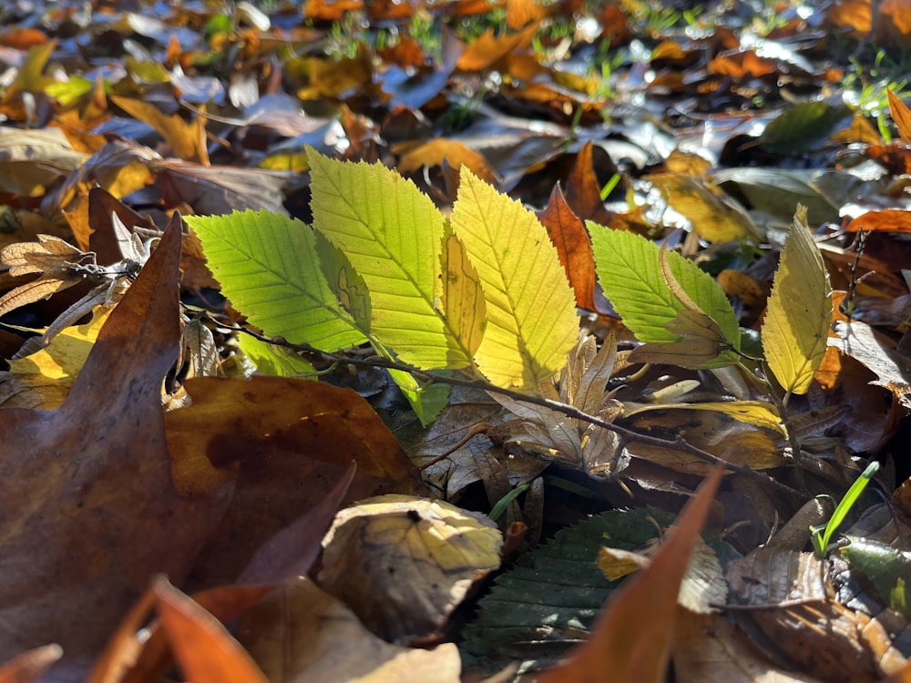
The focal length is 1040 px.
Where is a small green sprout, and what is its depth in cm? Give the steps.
Location: (841, 512)
Edges: (813, 549), (876, 462)
Size in the image = sqrt((876 - 813)^2 + (549 - 462)^2) = 107 px
Actual size ≈ 2.9 cm
Depth = focal length * actual size / size in the image = 1040 * 2.9 / 107 = 28.2 cm
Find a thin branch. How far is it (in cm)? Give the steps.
Location: (527, 398)
Edges: (213, 321), (801, 498)
Size in the image = sqrt((801 - 213)^2 + (498 - 321)^2) = 614 px
Actual size ≈ 18.0 cm
Depth = focal length * actual size / size in the image = 1040 * 18.0 / 614 = 30.5 cm
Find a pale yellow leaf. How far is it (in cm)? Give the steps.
Location: (516, 286)
Edges: (466, 168), (541, 379)
Size in the image = sqrt((541 - 466)^2 + (379 - 168)^2) = 224 px
Actual size ≈ 6.2 cm
Depth = focal length * actual size / size in the image = 1040 * 6.2 / 224 = 28.8 cm
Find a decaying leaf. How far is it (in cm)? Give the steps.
Location: (797, 310)
Edges: (792, 392), (804, 208)
Size in the image = sqrt((804 - 792)^2 + (392 - 208)^2) = 184 px
Actual size ≈ 5.1 cm
Depth = focal length * actual size / size in the image = 1040 * 5.1 / 184 = 28.8 cm
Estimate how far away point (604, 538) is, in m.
0.299
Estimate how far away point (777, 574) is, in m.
0.274
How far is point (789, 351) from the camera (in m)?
0.296
